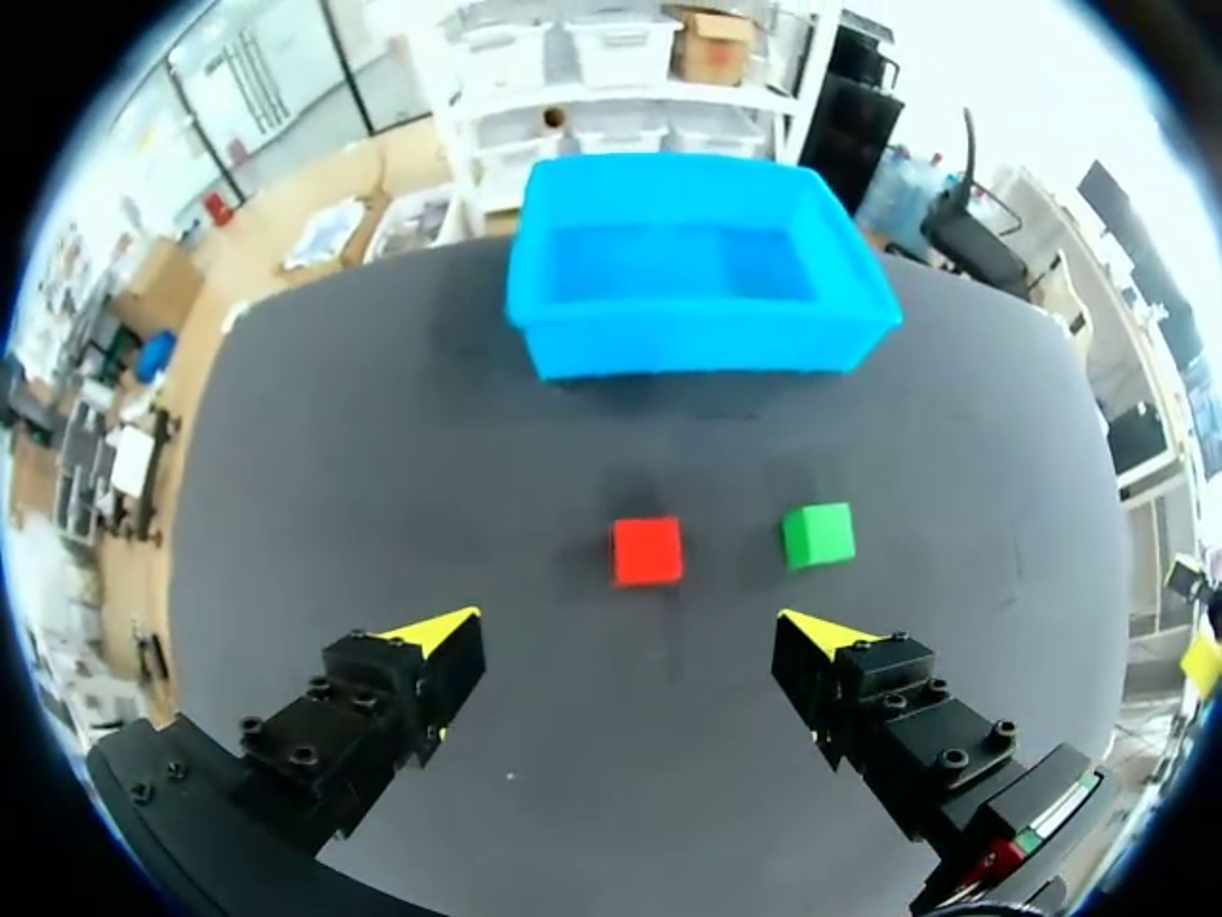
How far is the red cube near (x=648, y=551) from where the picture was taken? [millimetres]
Around 189 millimetres.
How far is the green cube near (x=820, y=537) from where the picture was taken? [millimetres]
Around 193 millimetres.
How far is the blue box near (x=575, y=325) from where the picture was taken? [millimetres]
Around 198 millimetres.
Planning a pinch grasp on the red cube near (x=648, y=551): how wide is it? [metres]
Around 0.033 metres.
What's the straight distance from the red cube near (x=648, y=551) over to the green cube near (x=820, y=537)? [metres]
Around 0.091 metres.
